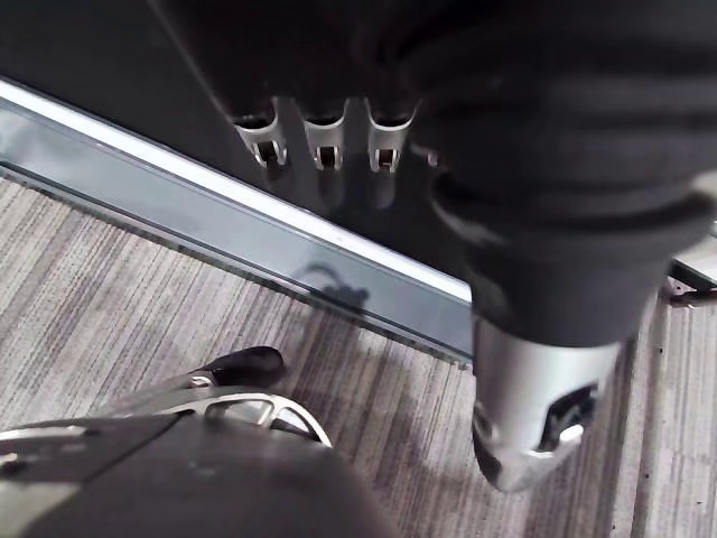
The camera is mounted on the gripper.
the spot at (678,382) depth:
67.8 cm
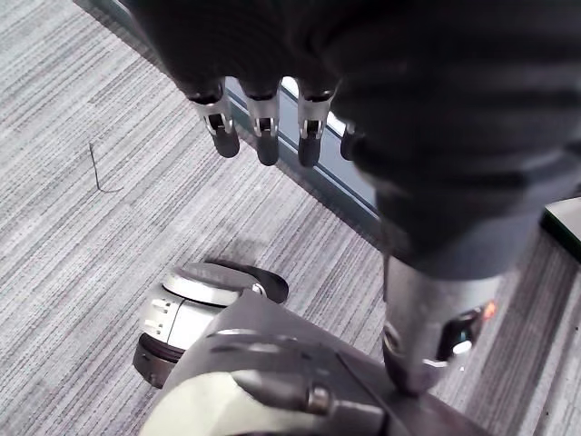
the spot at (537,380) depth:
67.2 cm
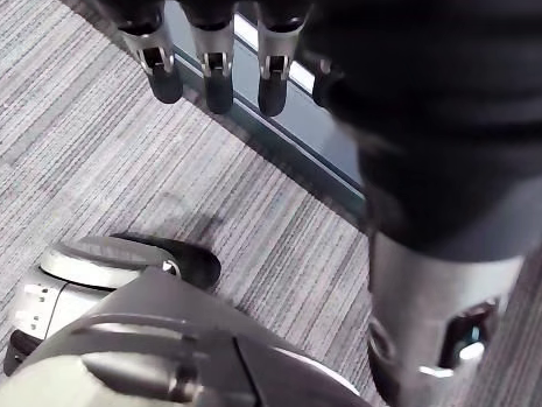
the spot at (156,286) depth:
22.0 cm
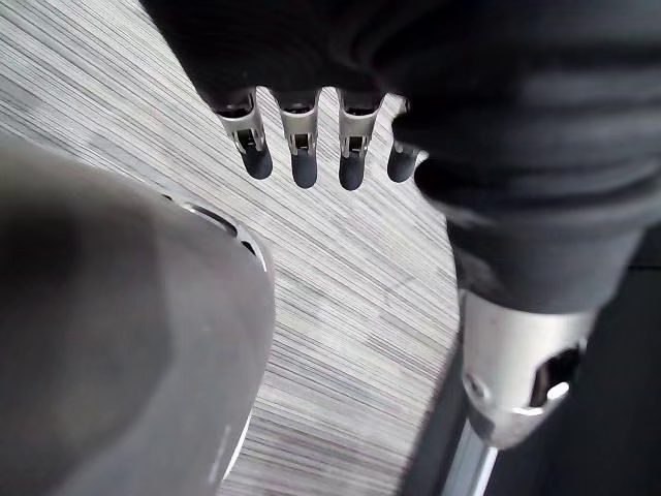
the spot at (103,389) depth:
12.8 cm
